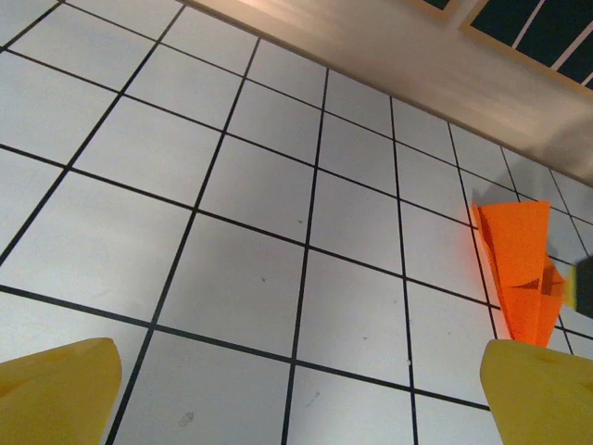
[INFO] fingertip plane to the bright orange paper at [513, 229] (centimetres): 28.3
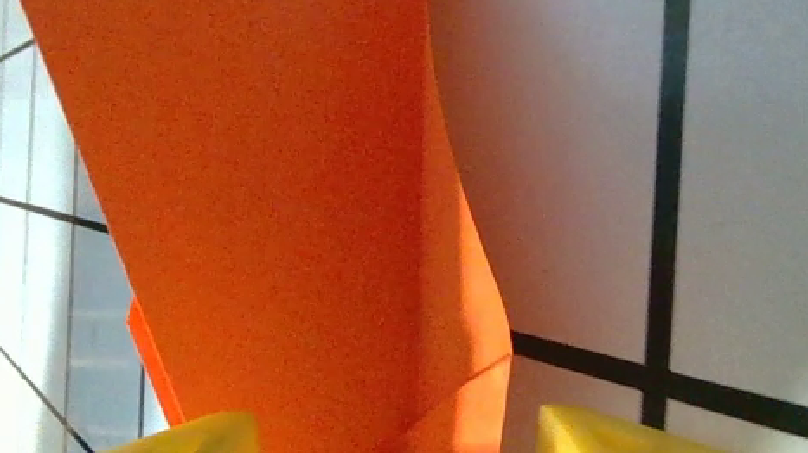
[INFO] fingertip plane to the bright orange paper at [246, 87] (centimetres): 4.7
